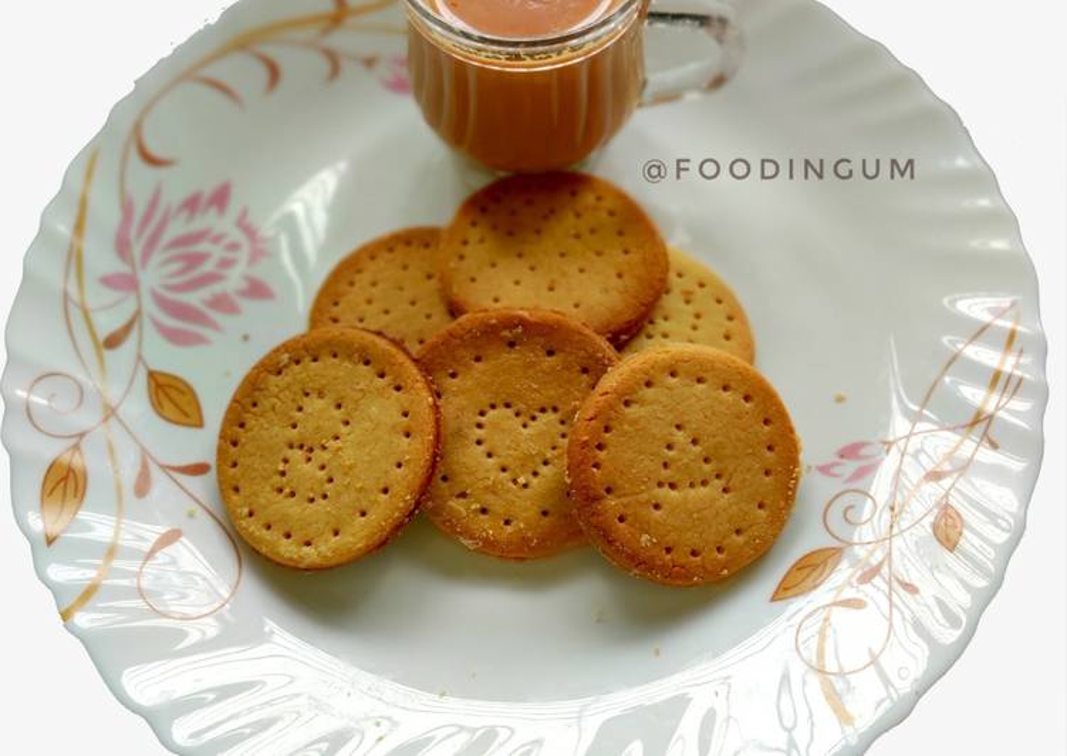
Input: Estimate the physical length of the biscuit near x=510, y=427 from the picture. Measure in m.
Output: about 0.059 metres
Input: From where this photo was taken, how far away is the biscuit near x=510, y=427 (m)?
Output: about 0.394 metres
